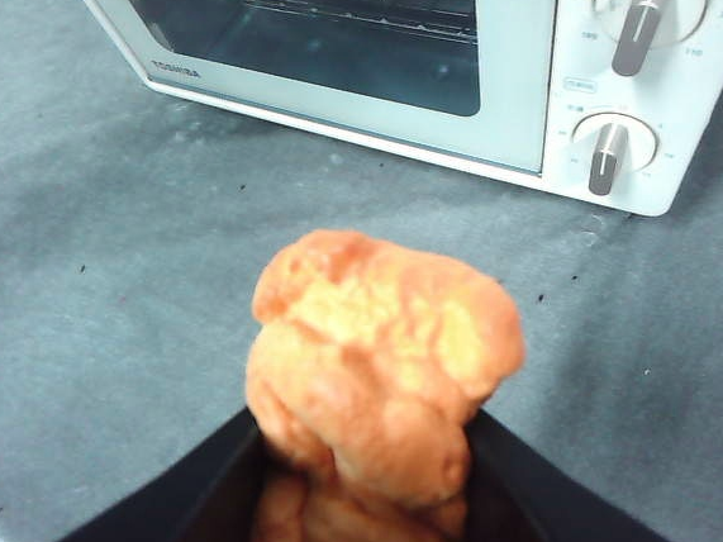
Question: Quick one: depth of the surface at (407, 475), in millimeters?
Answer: Around 90mm.

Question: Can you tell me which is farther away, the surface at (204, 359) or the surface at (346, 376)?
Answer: The surface at (204, 359).

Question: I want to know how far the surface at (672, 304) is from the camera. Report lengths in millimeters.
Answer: Around 300mm.

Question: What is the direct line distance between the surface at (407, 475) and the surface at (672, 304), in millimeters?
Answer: Around 261mm.

